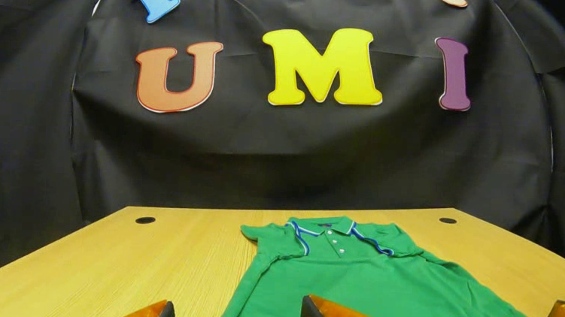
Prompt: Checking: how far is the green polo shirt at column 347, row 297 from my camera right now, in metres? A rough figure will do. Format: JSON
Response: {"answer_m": 0.26}

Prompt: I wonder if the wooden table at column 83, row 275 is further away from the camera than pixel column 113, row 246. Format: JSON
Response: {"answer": false}

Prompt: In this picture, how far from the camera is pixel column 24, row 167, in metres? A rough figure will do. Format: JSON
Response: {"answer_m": 0.41}

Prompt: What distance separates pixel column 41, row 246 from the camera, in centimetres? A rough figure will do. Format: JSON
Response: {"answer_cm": 43}

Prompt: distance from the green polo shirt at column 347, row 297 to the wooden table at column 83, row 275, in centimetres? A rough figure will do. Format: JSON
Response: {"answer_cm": 39}

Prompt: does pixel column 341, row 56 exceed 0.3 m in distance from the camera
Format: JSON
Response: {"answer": true}

